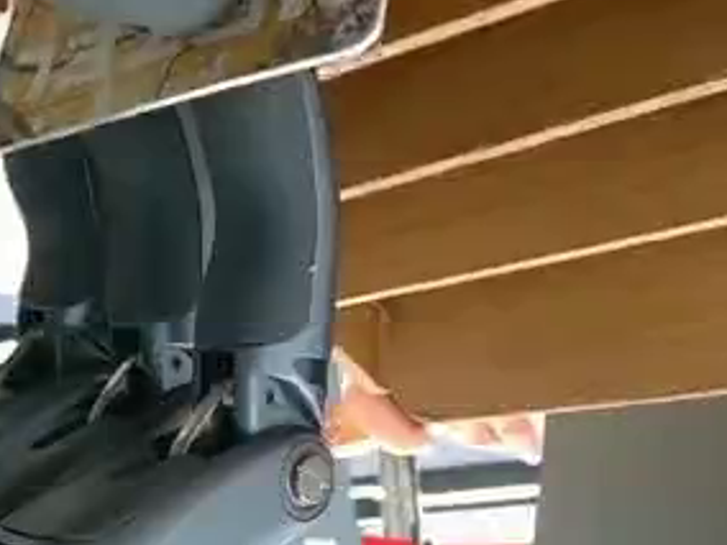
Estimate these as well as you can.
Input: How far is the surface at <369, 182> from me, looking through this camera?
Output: 0.180 meters from the camera.
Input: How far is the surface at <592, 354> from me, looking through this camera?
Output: 0.206 meters from the camera.
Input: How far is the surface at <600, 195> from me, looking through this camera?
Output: 0.182 meters from the camera.
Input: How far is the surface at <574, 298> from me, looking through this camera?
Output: 0.210 meters from the camera.
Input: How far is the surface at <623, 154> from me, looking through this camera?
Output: 0.182 meters from the camera.
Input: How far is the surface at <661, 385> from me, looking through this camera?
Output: 0.199 meters from the camera.
